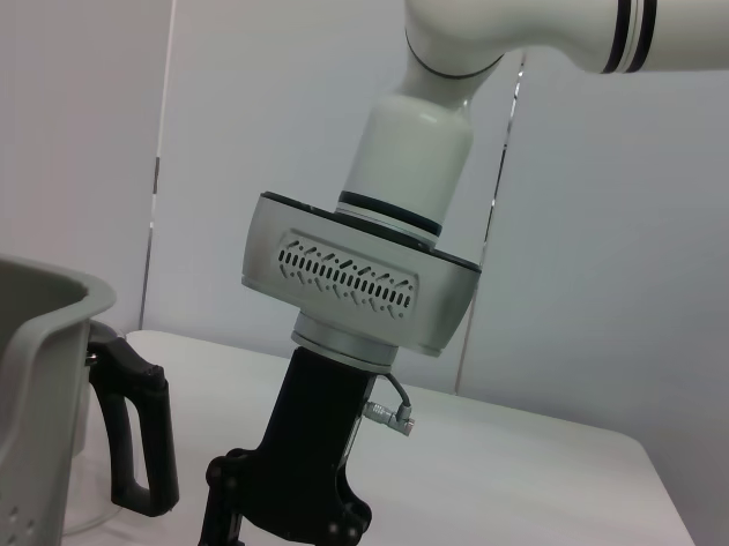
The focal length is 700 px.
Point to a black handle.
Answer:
[136, 434]

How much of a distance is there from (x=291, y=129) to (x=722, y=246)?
1.574 ft

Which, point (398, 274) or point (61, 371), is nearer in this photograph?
point (61, 371)

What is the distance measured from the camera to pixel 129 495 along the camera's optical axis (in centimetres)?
43.6

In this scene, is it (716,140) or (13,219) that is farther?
(716,140)

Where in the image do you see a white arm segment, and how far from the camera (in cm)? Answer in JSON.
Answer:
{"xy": [414, 135], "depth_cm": 33.6}

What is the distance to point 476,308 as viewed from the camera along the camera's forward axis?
2.625ft

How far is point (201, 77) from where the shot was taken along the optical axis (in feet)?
2.609

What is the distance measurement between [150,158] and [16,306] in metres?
0.548

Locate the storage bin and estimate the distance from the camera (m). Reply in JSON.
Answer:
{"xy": [34, 378], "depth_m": 0.207}

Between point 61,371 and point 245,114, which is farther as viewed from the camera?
point 245,114

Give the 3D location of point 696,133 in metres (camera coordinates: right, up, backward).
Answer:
(0.343, 0.145, -0.742)

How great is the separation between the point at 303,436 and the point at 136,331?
539mm

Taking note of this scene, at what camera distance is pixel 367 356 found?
330 mm

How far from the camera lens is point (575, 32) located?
32.3cm

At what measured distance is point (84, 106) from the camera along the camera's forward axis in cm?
65.9

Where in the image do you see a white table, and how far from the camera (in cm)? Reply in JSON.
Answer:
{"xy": [513, 480], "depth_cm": 61.2}

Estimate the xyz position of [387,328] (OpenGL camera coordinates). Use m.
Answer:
(0.011, -0.025, -0.321)

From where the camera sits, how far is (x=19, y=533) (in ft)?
0.752

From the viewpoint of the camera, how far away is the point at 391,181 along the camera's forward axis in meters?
0.334

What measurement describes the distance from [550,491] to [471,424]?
131mm
